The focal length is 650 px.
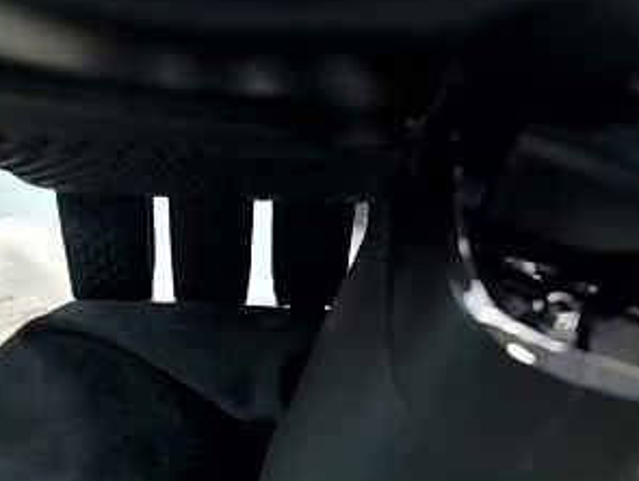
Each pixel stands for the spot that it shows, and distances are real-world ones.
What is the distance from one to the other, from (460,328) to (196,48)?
31 mm

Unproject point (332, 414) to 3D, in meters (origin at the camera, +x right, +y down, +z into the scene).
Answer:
(0.001, 0.018, 0.065)

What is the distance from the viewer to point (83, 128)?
0.06 m

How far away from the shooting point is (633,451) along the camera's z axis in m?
0.06

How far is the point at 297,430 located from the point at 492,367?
2.6 centimetres

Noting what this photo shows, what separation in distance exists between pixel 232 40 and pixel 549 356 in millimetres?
36

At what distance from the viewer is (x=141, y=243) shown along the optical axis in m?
0.13

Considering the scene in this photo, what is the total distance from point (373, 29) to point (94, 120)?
2.7 centimetres

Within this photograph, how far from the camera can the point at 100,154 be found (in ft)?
0.25

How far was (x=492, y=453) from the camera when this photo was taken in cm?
5.7

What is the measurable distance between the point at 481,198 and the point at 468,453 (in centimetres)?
2.3

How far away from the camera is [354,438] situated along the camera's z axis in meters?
0.06

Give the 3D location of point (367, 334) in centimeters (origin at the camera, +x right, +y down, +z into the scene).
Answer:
(0.5, 0.9, 6.3)

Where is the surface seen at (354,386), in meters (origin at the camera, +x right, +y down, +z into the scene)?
(0.003, 0.014, 0.063)

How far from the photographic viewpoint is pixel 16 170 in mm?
88

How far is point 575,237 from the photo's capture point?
0.06 meters

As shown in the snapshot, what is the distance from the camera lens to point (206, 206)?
13.0cm

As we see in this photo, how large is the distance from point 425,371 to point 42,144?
4.8 cm
